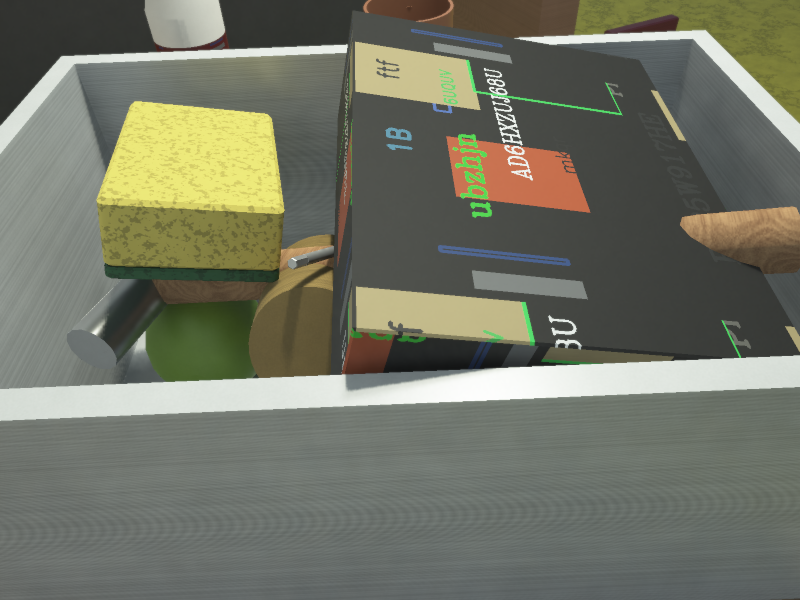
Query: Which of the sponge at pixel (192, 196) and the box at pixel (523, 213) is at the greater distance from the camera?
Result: The sponge
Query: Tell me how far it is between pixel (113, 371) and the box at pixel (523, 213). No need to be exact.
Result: Roughly 29 centimetres
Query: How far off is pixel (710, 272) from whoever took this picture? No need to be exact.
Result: Roughly 22 centimetres
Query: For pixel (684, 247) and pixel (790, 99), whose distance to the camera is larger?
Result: Pixel (790, 99)
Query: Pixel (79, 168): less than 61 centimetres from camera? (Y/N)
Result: Y
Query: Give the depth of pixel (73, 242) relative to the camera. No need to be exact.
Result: Roughly 35 centimetres
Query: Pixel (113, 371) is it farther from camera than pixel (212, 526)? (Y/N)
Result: Y
